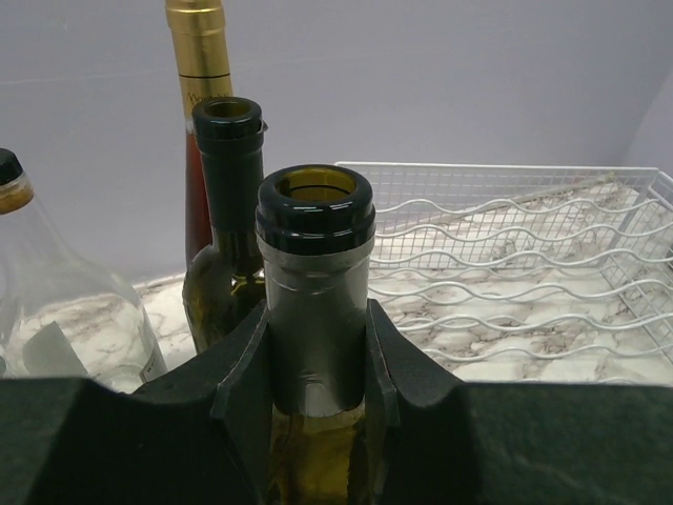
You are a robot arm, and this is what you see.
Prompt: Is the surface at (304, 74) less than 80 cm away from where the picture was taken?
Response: yes

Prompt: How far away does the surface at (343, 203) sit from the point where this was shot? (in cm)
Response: Somewhere near 8.9 cm.

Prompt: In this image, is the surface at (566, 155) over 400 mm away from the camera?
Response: yes

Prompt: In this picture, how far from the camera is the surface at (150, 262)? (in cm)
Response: I'd say 49.5 cm.

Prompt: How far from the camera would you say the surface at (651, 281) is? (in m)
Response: I'd estimate 0.529 m.

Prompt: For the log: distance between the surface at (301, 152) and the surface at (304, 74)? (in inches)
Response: It comes to 3.5 in.

